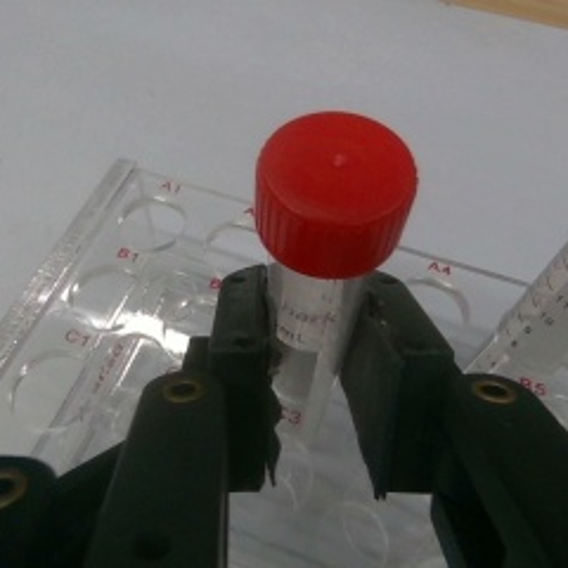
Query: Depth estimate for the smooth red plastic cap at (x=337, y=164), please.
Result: 0.057 m
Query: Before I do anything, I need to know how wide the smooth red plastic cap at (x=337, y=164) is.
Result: 0.017 m
